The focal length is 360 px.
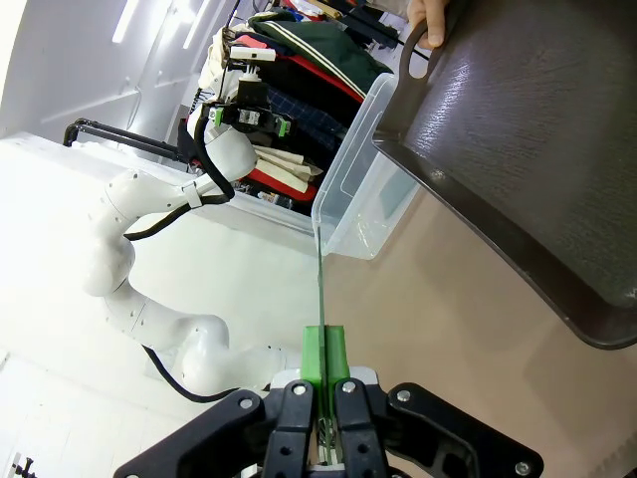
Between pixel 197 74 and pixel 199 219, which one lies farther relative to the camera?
pixel 197 74

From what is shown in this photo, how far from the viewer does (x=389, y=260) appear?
1.972ft

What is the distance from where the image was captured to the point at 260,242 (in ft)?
6.110

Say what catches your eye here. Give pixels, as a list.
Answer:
- tray (528, 139)
- board (318, 289)

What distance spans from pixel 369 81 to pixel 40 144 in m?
1.859

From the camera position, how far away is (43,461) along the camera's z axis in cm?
185.8

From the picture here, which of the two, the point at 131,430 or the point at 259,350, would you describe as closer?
the point at 259,350

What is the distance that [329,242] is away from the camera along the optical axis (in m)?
0.596

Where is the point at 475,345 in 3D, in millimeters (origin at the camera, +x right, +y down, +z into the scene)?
(169, 107, 355)

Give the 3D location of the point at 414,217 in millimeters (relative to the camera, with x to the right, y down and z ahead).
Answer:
(155, -47, 567)

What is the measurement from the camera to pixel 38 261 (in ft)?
5.698

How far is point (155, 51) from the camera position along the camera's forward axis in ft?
11.046

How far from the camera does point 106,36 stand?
7.104ft

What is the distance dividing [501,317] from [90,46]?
2991 millimetres

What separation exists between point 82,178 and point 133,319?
1295 millimetres

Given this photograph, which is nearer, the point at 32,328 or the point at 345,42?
the point at 345,42

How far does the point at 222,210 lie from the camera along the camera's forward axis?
1913mm

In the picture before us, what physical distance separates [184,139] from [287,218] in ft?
2.506
